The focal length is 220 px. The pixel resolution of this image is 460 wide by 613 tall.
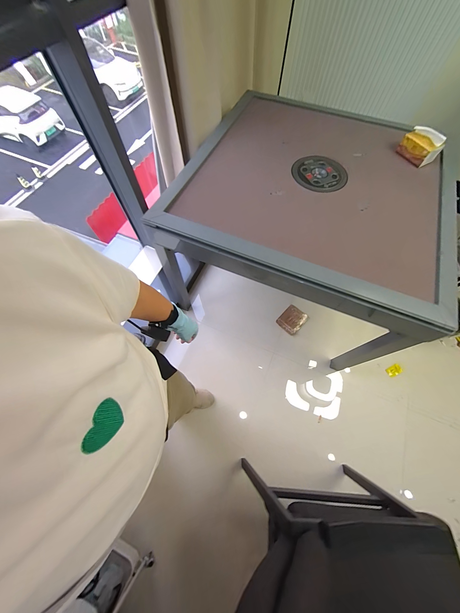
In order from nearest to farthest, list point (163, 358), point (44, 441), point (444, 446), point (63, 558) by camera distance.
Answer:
point (44, 441) → point (63, 558) → point (163, 358) → point (444, 446)

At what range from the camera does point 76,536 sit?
19.0cm

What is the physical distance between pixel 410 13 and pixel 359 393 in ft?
8.59

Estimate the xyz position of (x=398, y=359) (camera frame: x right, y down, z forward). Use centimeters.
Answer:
(106.9, 33.6, 140.6)

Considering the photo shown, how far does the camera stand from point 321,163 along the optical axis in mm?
967

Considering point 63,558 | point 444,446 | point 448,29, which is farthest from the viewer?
point 448,29

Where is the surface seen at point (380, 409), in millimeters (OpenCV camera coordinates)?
(945, 648, 1391)

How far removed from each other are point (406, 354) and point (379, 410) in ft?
1.27

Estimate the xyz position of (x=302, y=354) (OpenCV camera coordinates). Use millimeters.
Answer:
(460, 308, 1412)

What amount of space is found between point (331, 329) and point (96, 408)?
137.2 centimetres

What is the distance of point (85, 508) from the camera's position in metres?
0.20

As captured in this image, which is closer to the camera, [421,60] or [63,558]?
[63,558]

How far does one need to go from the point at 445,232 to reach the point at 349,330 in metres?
0.62

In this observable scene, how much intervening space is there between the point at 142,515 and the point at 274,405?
35.55 inches

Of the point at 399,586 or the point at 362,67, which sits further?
the point at 362,67

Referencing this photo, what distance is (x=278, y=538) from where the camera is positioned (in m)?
0.55

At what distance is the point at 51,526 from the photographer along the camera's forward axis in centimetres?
17.0

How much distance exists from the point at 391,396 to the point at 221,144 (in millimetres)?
1685

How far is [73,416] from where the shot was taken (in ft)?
0.59

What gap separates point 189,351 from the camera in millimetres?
1567

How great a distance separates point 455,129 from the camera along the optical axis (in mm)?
1628

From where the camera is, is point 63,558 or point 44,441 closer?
point 44,441

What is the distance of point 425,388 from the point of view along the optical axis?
52.36 inches
